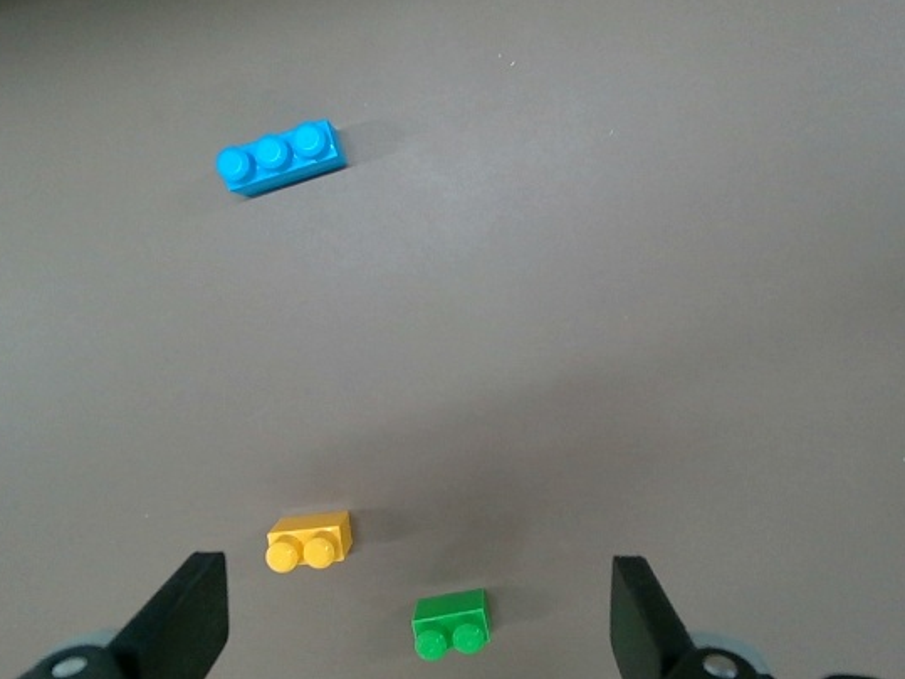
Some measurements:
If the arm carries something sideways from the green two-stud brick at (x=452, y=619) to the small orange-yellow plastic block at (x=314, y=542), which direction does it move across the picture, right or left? left
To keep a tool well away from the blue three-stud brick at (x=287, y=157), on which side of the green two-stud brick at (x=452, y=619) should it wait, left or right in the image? right
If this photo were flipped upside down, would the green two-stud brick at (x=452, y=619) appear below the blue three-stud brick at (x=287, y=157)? no
